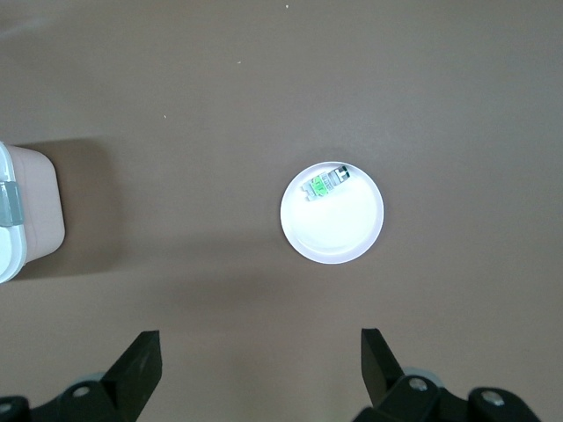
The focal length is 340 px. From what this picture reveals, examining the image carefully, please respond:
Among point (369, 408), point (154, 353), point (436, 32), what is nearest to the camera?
point (369, 408)

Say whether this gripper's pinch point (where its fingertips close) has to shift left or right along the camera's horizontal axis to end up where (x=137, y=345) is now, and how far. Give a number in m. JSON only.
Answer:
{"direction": "left", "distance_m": 0.047}

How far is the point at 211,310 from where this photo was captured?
2.150ft

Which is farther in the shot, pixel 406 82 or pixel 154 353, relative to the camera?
pixel 406 82

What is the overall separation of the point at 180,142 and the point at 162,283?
0.888 feet

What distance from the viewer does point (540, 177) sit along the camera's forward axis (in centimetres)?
60.9

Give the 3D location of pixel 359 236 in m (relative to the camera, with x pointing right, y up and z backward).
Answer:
(0.140, -0.045, -0.628)

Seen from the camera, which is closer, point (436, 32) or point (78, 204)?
point (436, 32)

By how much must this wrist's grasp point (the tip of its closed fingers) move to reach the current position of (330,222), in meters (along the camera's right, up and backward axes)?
(0.097, 0.040, -0.466)

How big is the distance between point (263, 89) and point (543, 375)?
0.752 metres

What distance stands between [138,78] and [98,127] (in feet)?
0.388

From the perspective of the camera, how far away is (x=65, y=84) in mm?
627

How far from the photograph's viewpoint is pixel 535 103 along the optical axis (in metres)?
0.598

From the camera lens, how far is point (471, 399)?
0.319 ft

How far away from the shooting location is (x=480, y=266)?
2.060 feet

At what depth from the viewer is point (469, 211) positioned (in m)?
0.620

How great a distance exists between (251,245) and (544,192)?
0.543 metres

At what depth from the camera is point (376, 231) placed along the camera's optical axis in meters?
0.617

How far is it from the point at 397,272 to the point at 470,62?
0.396 m

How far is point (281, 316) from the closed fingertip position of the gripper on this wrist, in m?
0.507

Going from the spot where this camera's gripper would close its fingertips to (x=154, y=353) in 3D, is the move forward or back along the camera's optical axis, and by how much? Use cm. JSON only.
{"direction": "back", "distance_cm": 2.1}

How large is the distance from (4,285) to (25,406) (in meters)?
0.746

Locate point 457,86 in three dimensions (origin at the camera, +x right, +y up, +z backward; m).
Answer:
(0.310, 0.224, -0.601)

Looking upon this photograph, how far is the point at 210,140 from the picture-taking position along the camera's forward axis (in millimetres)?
626

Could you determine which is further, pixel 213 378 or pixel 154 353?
pixel 213 378

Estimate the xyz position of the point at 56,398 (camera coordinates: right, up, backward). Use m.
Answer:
(-0.069, -0.057, -0.103)

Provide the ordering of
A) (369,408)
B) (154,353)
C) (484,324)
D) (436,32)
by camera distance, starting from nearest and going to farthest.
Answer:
(369,408) → (154,353) → (436,32) → (484,324)
